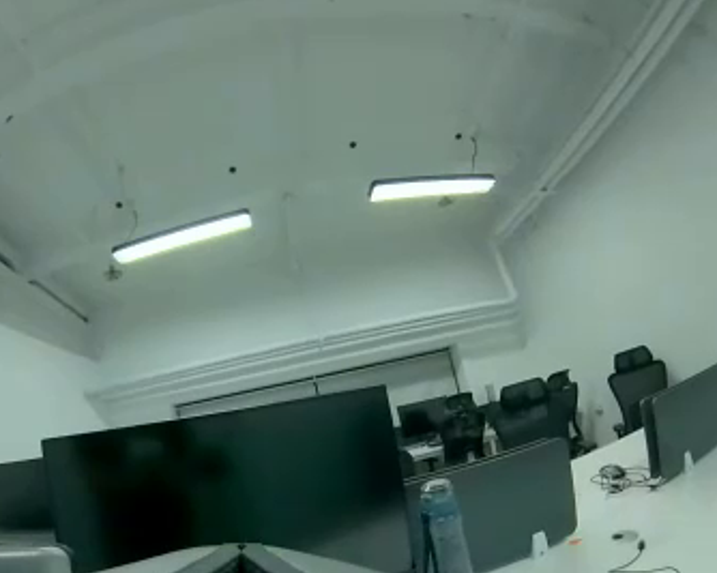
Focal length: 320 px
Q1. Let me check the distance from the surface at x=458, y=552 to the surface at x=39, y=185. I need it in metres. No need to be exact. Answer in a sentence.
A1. The vector from the surface at x=458, y=552 to the surface at x=39, y=185 has a length of 3.5 m.

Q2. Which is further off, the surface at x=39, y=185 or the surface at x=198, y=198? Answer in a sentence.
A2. Between the surface at x=39, y=185 and the surface at x=198, y=198, the object deeper in the scene is the surface at x=198, y=198.

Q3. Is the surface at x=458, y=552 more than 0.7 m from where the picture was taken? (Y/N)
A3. N

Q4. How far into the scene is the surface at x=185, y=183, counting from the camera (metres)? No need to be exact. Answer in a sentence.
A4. The distance between the lens and the surface at x=185, y=183 is 2.7 m.

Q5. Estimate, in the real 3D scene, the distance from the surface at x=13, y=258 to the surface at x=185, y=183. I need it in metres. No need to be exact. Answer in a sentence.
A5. Between the surface at x=13, y=258 and the surface at x=185, y=183, the distance is 2.0 m.

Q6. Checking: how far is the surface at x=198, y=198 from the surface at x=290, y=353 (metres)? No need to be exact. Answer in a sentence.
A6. The 3D distance between the surface at x=198, y=198 and the surface at x=290, y=353 comes to 1.8 m.

